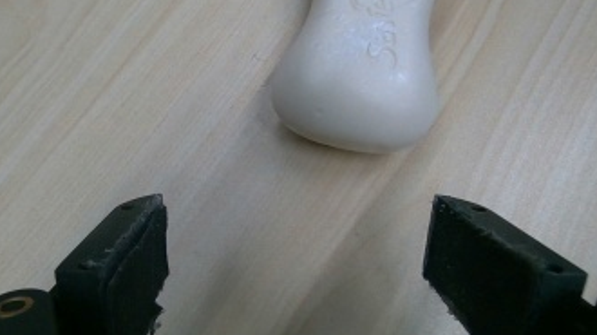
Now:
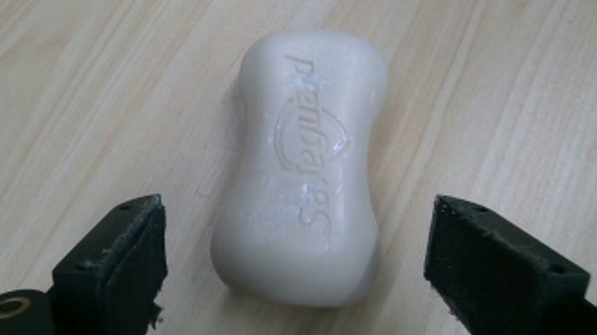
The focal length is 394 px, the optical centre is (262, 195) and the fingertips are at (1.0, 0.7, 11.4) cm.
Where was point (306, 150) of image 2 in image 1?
out of view
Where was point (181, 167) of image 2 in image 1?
[240, 34]
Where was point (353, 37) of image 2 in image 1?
out of view
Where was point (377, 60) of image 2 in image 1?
out of view
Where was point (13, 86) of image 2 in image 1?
out of view
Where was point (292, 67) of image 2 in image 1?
out of view
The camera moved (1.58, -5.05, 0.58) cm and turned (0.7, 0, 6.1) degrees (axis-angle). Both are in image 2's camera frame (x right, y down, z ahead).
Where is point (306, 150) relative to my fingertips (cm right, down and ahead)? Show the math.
Match in image 1: out of view, so can't triangulate
Depth: about 11.6 cm
Right of the camera = (x - centre x) * depth / focal length = (306 - 262) * 11.6 / 394 = 1.3 cm
Down from the camera = (y - centre y) * depth / focal length = (150 - 195) * 11.6 / 394 = -1.3 cm
From the fingertips = (right, down, depth) - fingertips = (1.3, -1.3, 11.6) - (1.0, 0.7, 11.4) = (0.3, -2.0, 0.2) cm
Between the fingers? no
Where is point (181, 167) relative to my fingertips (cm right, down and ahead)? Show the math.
Match in image 1: (240, 34)
Lens distortion: small
Corrected for the turn = (240, 34) rotated by (-0.7, 0, -6.1) degrees = (223, 43)
Disparity in y = 43 - 167 = -124 px
Pixels from centre = 43 - 195 = -152 px
Depth = (focal length * move down - pixels from centre * move ahead) / disparity = (394 * (-5.05) - (-152) * 0.58) / (-124) = (-1989.7 - (-88.16)) / (-124) = -1901.54 / (-124) = 15.3 cm
Right of the camera = (x - centre x) * depth / focal length = (181 - 262) * 15.3 / 394 = -3.1 cm
Down from the camera = (y - centre y) * depth / focal length = (167 - 195) * 15.3 / 394 = -1.1 cm
From the fingertips = (right, down, depth) - fingertips = (-3.1, -1.1, 15.3) - (1.0, 0.7, 11.4) = (-4.1, -1.8, 3.9) cm
Between the fingers? no
